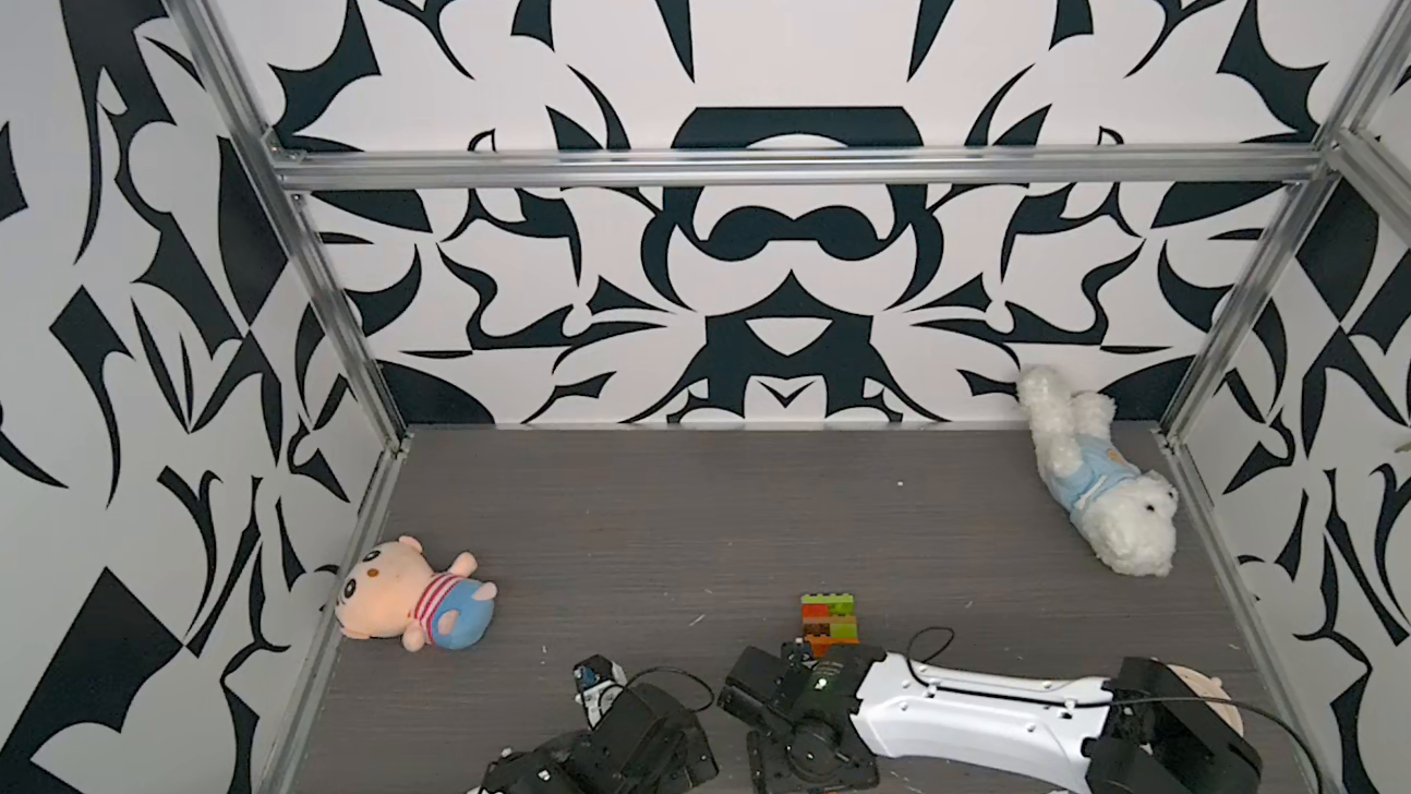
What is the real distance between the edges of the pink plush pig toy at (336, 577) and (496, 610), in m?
0.183
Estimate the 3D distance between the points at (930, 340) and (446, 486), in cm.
72.9
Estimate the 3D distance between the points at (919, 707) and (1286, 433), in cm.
75.9
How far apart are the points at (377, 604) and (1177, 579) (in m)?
0.983
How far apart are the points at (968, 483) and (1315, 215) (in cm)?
51.5
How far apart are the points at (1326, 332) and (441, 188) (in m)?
1.053
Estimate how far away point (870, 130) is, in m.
0.944
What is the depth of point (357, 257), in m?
1.043
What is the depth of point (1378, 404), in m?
0.888
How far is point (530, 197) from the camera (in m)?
0.995
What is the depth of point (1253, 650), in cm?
104.1
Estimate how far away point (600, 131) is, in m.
0.930
